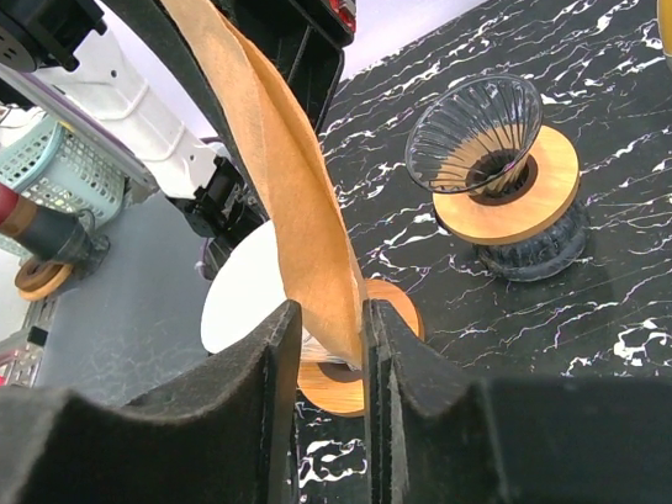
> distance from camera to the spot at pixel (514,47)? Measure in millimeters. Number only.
635
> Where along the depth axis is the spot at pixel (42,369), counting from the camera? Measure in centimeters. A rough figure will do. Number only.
82
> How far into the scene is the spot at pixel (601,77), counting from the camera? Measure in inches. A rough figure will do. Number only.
21
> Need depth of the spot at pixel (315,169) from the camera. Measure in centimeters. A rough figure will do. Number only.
14
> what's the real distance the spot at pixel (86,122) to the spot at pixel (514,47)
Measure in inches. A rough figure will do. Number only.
27
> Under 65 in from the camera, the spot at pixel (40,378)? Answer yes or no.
Yes.
